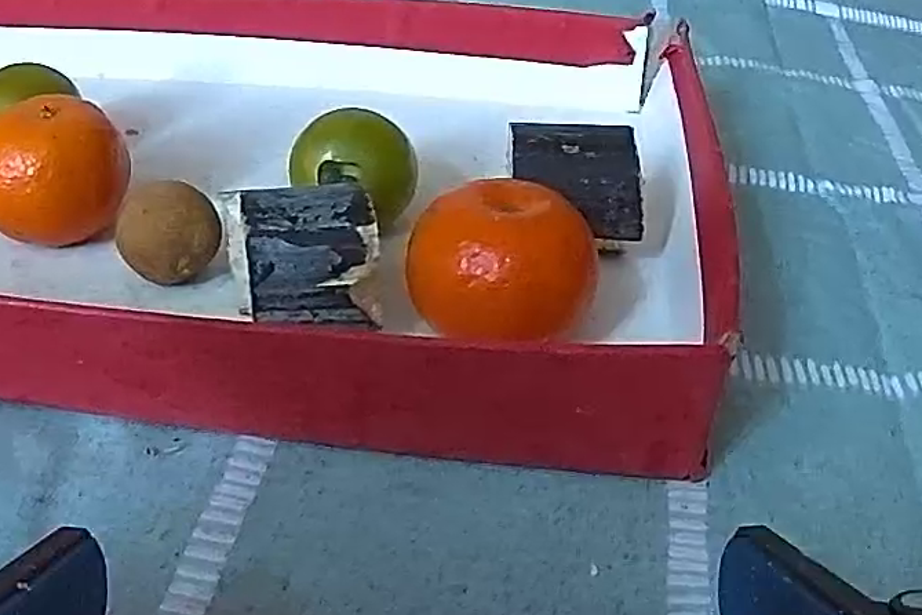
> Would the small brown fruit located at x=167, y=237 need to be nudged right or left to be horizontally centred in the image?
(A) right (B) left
(A) right
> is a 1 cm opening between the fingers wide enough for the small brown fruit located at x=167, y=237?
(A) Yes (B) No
(B) No
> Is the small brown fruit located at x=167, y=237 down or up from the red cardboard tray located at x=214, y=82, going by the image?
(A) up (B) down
(B) down
